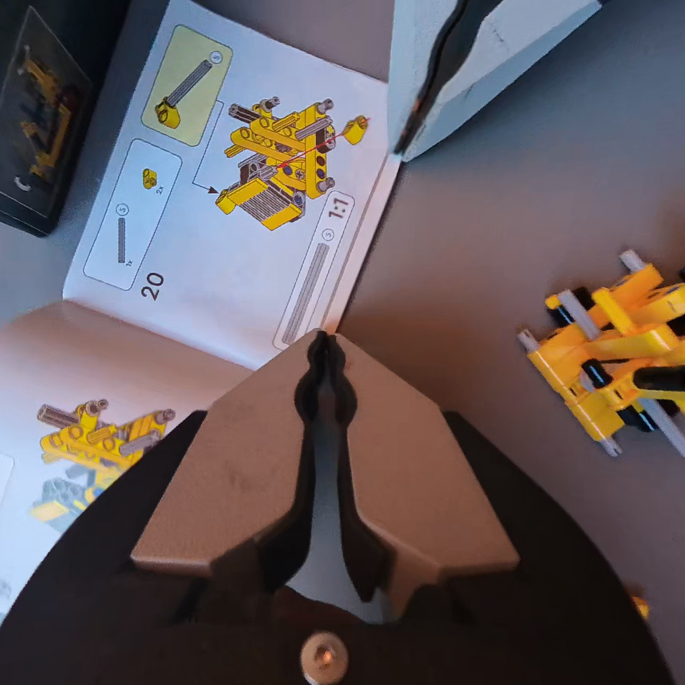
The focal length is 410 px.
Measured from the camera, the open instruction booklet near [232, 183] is 16 cm away.
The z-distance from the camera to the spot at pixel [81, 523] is 7 cm.
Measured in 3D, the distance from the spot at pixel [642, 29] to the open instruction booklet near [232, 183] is 17 cm.
